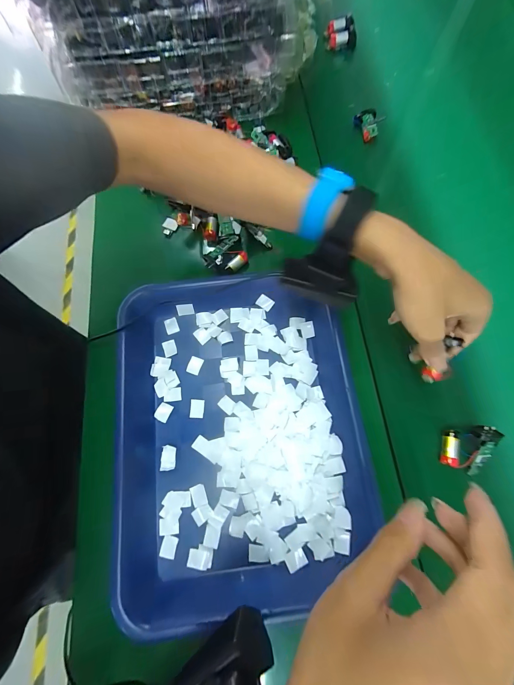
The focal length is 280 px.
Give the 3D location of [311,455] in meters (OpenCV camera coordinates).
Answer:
(0.058, 0.120, 0.293)

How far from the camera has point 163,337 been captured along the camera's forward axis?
343mm

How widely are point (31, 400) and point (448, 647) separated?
335 mm

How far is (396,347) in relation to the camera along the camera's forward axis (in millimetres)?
306

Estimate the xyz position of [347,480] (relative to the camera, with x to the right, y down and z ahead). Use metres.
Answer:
(0.097, 0.149, 0.296)

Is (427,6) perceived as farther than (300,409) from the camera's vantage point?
Yes

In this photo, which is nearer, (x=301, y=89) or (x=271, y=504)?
(x=271, y=504)

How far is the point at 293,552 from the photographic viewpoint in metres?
0.28

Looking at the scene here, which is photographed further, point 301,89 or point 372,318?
point 301,89

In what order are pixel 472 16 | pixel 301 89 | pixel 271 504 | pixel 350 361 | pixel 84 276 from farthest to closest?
pixel 84 276 → pixel 472 16 → pixel 301 89 → pixel 350 361 → pixel 271 504

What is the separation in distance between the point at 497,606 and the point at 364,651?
0.06m

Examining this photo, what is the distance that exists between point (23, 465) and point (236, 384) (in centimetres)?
20.7

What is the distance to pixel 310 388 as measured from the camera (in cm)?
32.1

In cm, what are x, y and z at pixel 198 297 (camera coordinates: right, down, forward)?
(-7.2, -5.5, 34.1)

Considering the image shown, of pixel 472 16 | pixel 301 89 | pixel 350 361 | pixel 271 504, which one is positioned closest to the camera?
pixel 271 504

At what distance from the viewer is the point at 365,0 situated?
2.133 feet

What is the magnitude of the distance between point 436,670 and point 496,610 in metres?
0.04

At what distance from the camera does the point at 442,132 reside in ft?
2.51

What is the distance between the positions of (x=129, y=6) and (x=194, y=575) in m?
0.60

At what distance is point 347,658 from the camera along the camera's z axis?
0.13 metres

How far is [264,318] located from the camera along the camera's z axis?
346mm

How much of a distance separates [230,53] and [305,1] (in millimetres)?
250

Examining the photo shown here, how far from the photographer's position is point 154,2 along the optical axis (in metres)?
0.30
